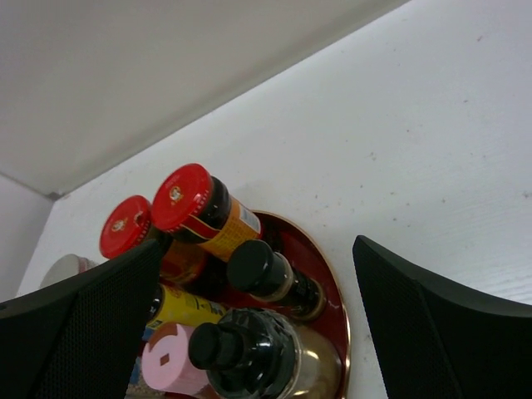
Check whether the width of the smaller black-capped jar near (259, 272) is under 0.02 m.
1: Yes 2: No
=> 2
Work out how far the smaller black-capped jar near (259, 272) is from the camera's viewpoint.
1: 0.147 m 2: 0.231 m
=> 2
